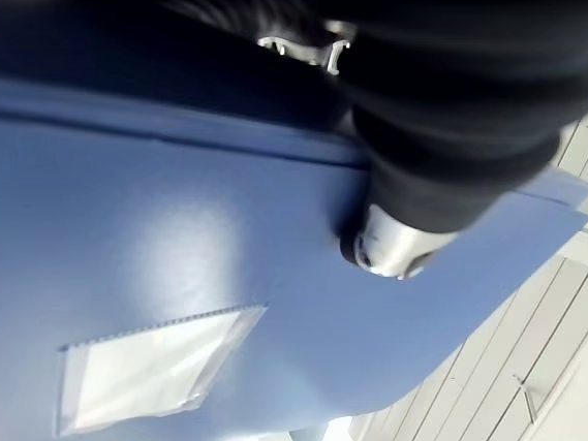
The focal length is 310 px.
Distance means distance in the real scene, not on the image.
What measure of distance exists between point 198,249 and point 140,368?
0.181ft

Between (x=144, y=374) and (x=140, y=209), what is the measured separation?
7.0 centimetres

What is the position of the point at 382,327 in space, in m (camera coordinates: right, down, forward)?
(0.040, 0.049, 0.142)

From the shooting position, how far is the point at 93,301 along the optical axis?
76mm

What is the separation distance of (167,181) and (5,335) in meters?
0.059

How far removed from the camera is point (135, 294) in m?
0.079

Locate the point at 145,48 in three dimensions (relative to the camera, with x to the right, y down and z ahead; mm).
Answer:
(-30, -34, 62)

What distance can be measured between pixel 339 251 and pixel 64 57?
0.077 metres

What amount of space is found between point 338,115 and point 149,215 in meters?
0.048

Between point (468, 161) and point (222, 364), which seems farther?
point (222, 364)

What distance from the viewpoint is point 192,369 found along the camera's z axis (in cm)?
11.2

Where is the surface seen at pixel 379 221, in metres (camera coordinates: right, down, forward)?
(0.021, 0.000, 0.075)

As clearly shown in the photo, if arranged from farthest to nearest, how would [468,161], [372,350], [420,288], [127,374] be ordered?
[372,350]
[420,288]
[127,374]
[468,161]

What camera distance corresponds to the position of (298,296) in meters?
0.103

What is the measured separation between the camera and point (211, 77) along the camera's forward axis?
0.064 m

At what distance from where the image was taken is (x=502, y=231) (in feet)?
0.408

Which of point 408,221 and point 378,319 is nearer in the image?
point 408,221

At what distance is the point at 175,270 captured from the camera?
0.078m

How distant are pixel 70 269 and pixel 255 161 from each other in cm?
4.7

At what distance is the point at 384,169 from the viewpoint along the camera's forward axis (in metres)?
0.062

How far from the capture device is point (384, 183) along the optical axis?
67 mm

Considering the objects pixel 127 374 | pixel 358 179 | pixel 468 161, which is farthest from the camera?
pixel 127 374
